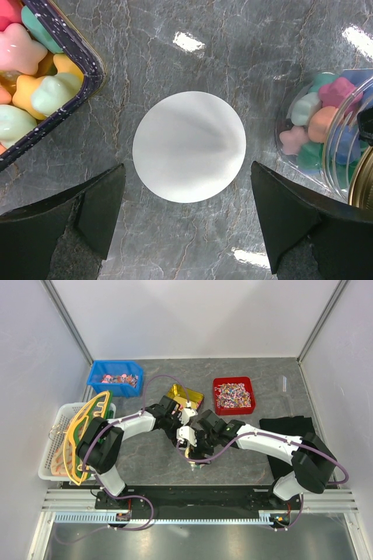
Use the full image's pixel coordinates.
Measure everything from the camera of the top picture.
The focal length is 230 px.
Is the gripper more to the left than the dark-rimmed tin at <88, 55> is?
No.
So is the white disc at <189, 146> closer to the fingertips, or the candies at <318, 125>?
white disc
Let me know the depth of the dark-rimmed tin at <88, 55>. Report lengths in m. Just the number.
0.086
